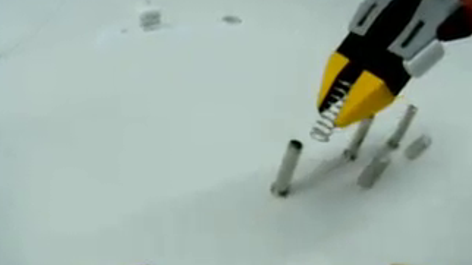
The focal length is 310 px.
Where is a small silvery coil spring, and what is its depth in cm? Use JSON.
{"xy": [324, 126], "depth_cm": 23.8}
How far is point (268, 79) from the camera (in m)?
0.43
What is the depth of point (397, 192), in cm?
30.3
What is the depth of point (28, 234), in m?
0.18
